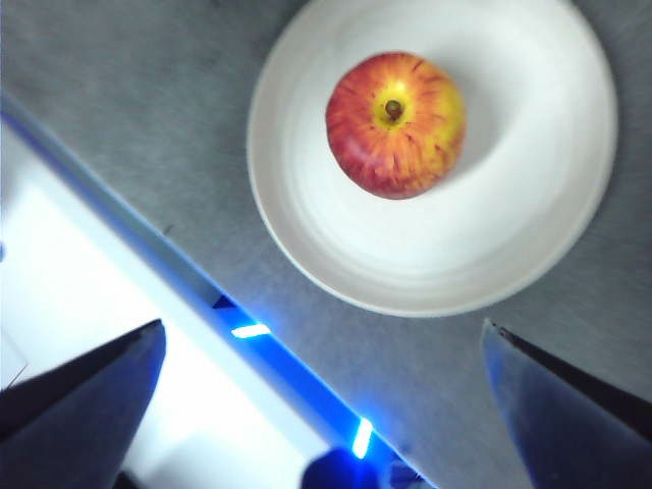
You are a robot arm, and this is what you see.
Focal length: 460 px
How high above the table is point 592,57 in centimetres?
1.9 cm.
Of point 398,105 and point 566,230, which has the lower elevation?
Point 566,230.
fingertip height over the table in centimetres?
16.8 cm.
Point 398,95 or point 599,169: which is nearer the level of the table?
Point 599,169.
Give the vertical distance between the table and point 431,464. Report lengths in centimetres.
0.0 cm.
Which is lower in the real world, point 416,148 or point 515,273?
Point 515,273.
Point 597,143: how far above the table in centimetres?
1.8 cm.
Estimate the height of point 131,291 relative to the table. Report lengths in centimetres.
0.0 cm.
